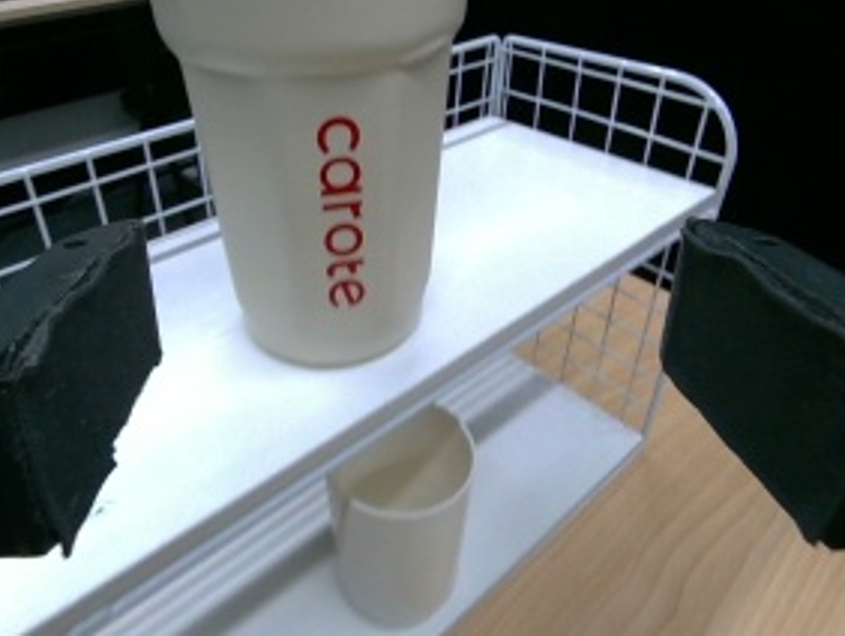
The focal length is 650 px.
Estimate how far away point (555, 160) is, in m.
0.370
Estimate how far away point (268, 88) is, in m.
0.167
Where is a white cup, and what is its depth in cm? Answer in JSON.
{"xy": [403, 484], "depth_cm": 34.5}
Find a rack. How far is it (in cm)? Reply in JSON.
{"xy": [259, 430], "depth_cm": 20.7}
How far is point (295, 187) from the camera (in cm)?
18.4
